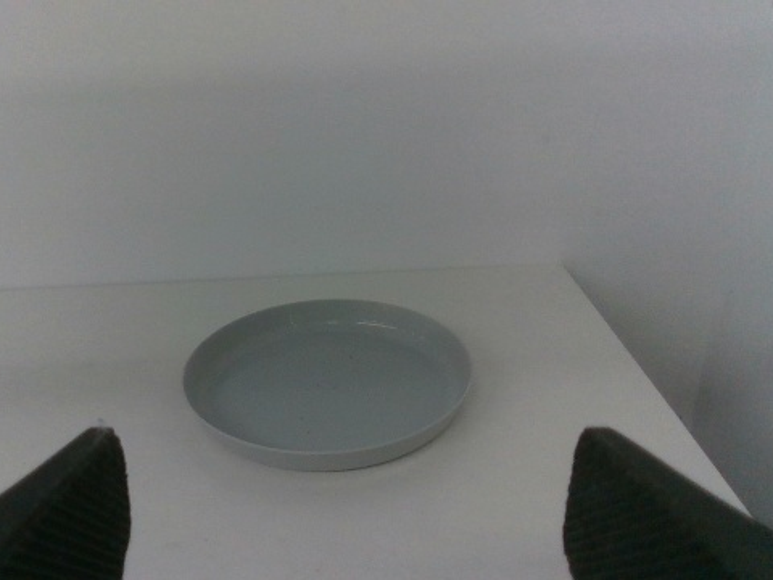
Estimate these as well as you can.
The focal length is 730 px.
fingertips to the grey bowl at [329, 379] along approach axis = 34 cm
